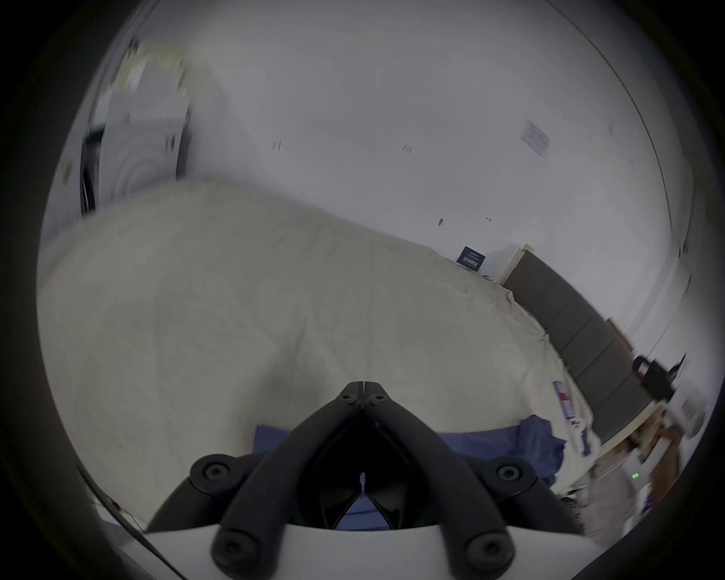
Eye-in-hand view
What's the depth to the point at (446, 371) in centimetres? Answer: 42.0 cm
Does the point at (440, 326) sit beyond the 110 cm mark from the camera? Yes or no? Answer: No
What distance is the point at (262, 301) from the camera at in centimetres? Answer: 37.1 cm
